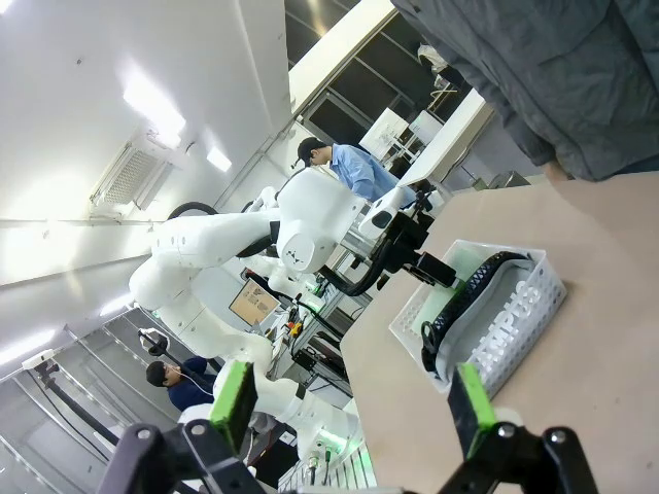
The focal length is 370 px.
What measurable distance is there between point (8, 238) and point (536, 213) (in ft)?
8.566

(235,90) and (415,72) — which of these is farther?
(415,72)

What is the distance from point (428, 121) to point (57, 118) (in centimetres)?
427.8

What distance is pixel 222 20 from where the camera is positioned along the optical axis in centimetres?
221.6

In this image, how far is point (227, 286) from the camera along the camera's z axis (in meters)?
4.976

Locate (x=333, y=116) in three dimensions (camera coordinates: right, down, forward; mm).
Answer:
(57, -2083, 5419)

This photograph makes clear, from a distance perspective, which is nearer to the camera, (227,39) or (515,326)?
(515,326)

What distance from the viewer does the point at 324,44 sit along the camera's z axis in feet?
16.532

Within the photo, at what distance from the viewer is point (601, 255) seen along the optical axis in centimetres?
39.2

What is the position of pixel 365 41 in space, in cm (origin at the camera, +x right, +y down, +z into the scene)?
(54.2, -321.7, 501.2)

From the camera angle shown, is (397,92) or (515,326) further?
(397,92)

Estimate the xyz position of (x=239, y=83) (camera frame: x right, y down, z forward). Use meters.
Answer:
(-0.875, -1.647, 3.290)

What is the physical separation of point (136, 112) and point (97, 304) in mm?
2346

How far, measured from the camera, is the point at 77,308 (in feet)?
10.215

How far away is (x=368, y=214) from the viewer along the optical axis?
569 mm

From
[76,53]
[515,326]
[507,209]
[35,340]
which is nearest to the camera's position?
[515,326]

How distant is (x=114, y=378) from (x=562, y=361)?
396.2 centimetres

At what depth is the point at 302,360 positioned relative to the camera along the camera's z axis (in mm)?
2443

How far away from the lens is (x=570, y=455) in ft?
0.252

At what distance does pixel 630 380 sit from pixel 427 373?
0.253 meters

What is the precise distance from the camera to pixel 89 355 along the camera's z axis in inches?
124.69

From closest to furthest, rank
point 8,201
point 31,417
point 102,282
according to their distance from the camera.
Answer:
point 8,201
point 31,417
point 102,282

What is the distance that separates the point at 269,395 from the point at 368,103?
5207 millimetres
